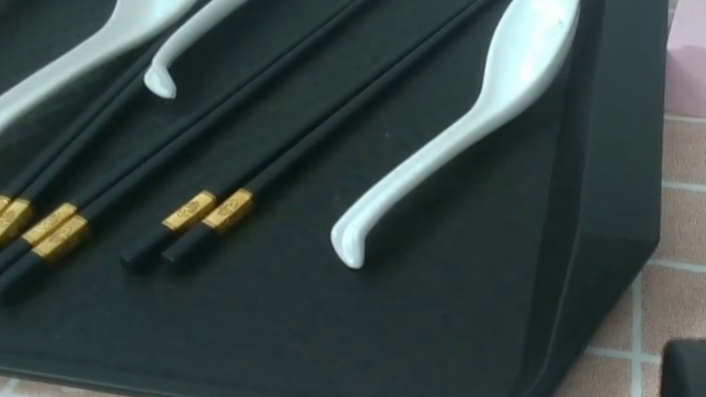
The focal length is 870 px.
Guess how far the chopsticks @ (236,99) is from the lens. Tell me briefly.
It's roughly 413 mm from the lens.
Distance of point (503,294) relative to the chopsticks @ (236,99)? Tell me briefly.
166 mm
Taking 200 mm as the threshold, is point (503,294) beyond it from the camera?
Yes.
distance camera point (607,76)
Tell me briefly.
Point (607,76) sits about 344 mm away.
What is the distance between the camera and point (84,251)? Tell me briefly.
Roughly 361 mm from the viewpoint.
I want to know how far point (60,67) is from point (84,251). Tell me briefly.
Roughly 109 mm.
